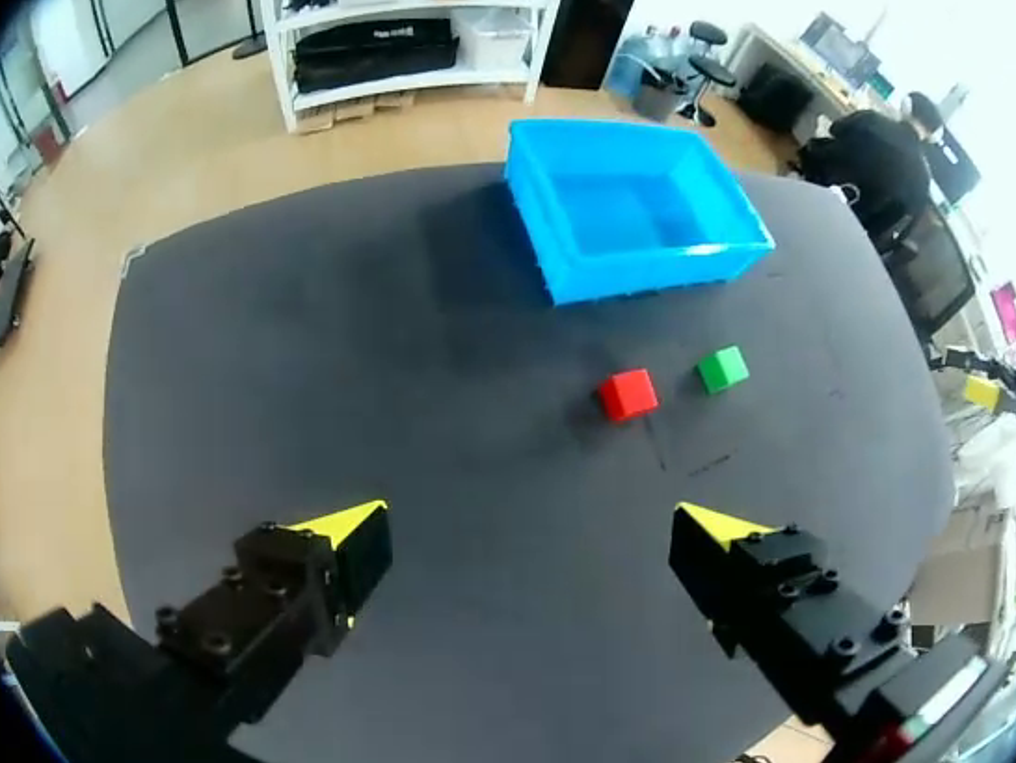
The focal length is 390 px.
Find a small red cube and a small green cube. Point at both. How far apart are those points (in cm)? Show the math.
Small red cube: at (629, 395), depth ≈ 27.4 cm
Small green cube: at (724, 367), depth ≈ 30.0 cm
Offset across the image ≈ 9.4 cm
Depth offset = 30.0 − 27.4 = 2.6 cm
Total distance = √(offset across the image² + depth offset²) = √(9.4² + 2.6²) = 9.8 cm
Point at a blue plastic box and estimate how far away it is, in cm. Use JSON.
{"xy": [629, 207], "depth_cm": 37.9}
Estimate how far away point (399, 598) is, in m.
0.218
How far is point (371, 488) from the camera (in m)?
0.245
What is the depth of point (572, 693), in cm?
21.3
